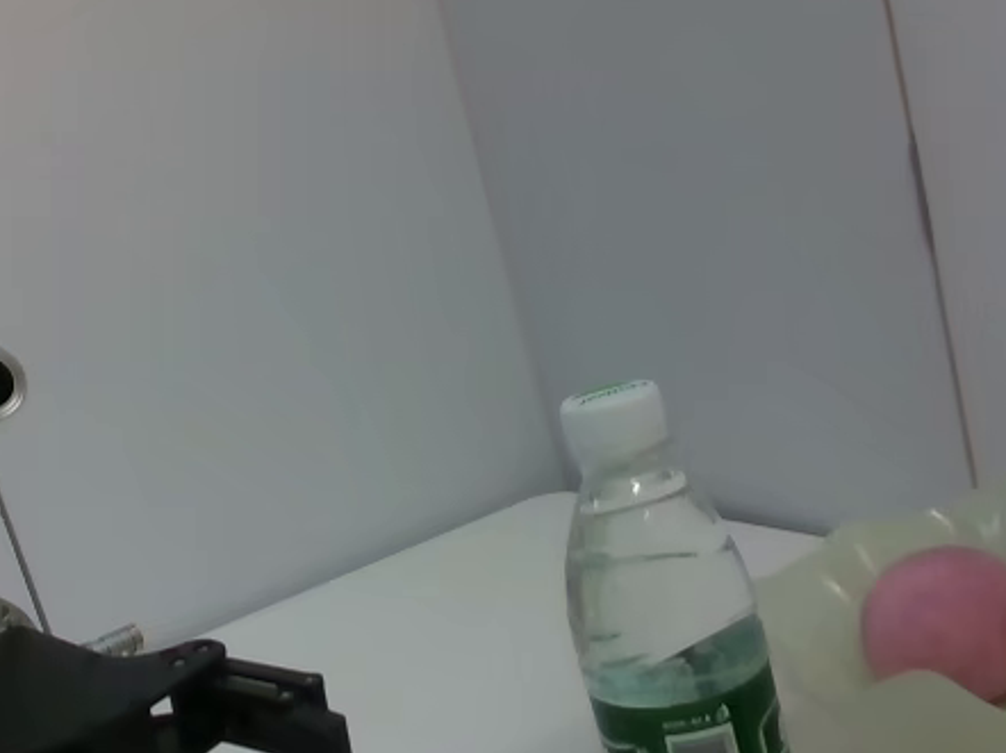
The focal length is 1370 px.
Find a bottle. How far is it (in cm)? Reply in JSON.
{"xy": [661, 594], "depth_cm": 43.1}
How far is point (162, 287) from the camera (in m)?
0.887
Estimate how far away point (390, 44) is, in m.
0.939
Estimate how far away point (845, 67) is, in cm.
64.5
